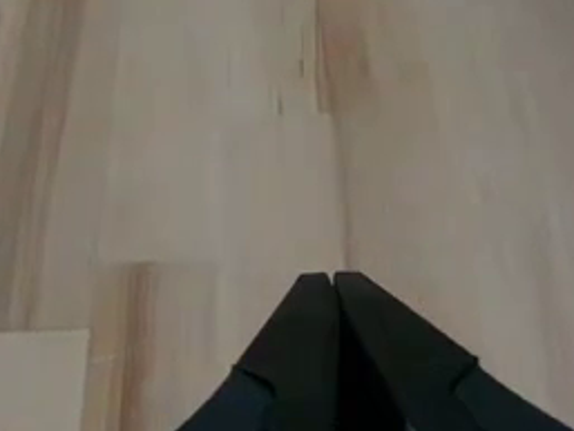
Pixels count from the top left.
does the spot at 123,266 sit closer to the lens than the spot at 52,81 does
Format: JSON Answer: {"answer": true}
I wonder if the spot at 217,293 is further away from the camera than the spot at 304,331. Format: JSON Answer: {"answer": true}
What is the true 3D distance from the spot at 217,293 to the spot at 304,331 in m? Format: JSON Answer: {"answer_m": 0.184}
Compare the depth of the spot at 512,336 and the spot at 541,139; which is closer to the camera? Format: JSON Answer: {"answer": "spot at 512,336"}
